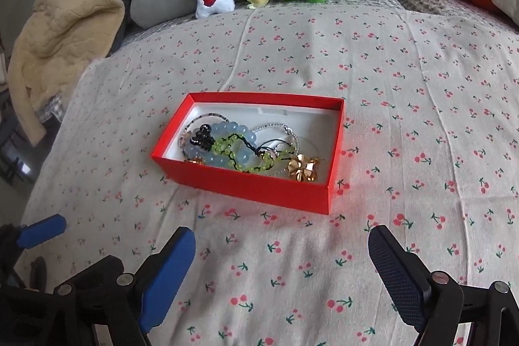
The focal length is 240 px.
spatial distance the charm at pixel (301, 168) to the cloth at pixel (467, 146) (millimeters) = 195
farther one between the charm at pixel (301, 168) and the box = box
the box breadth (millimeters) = 106
